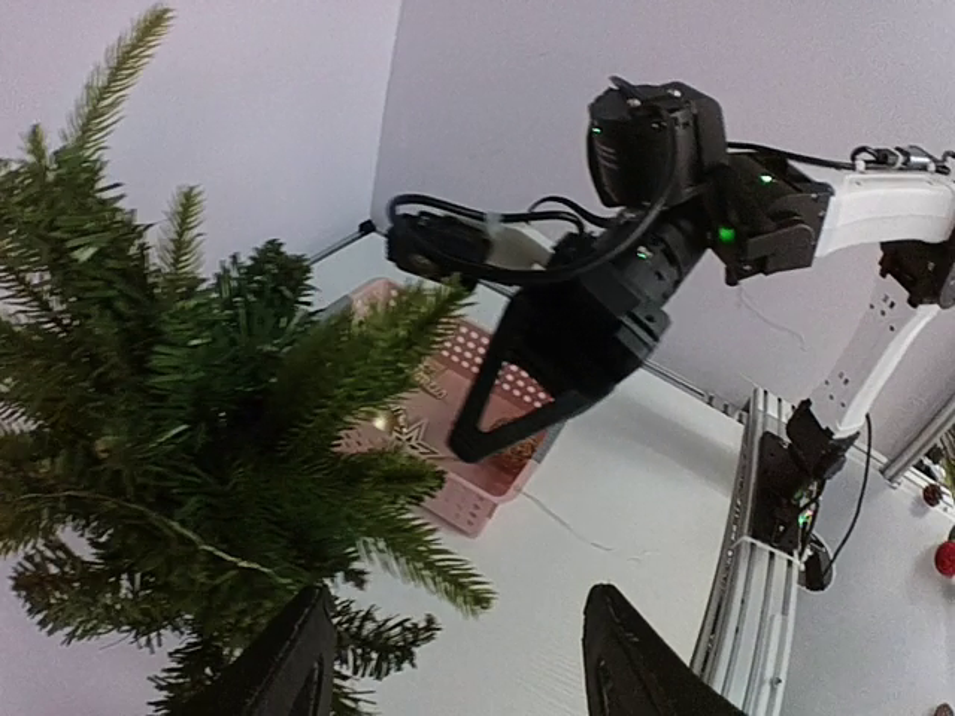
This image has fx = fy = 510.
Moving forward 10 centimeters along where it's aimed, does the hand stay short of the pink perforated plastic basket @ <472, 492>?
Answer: Yes.
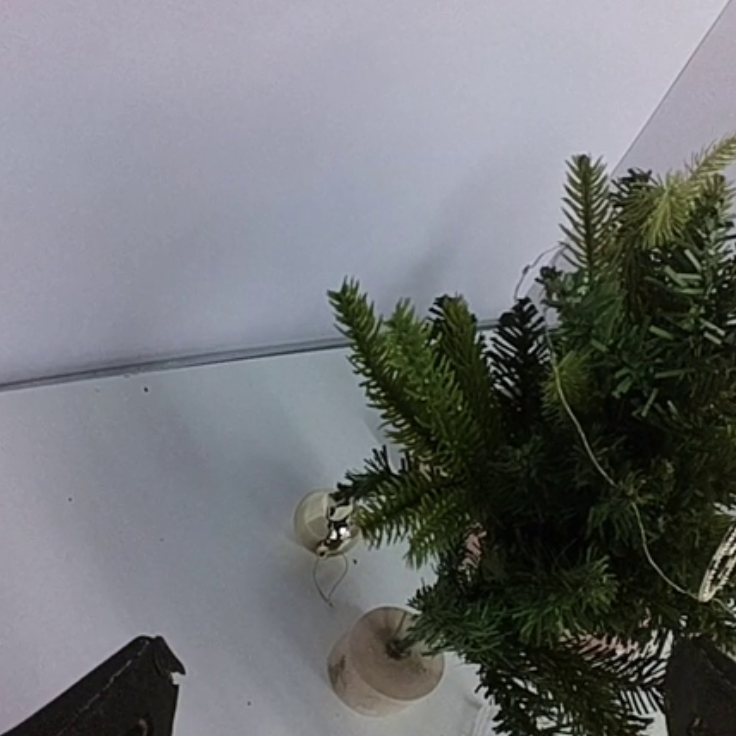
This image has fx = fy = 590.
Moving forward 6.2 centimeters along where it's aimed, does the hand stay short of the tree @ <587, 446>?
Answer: Yes.
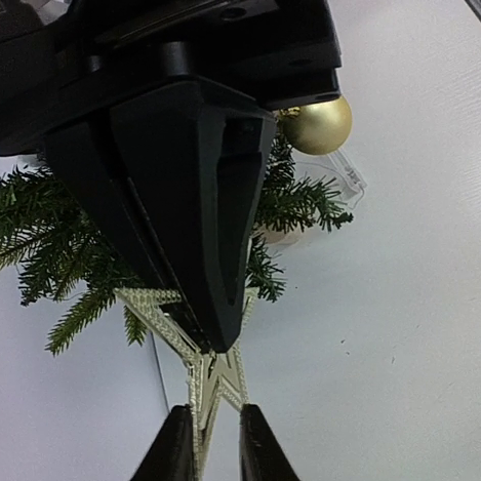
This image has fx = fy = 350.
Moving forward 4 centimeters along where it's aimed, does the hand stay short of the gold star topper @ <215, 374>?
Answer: No.
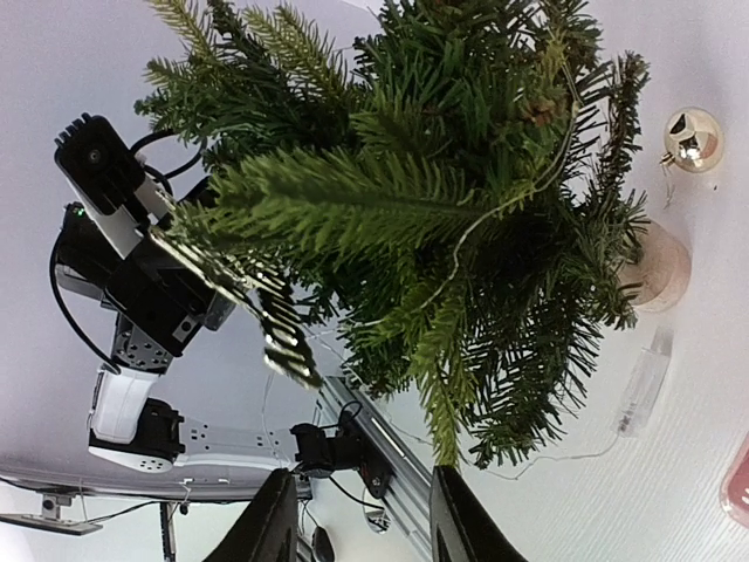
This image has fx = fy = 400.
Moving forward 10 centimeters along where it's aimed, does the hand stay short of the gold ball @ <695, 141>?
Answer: Yes.
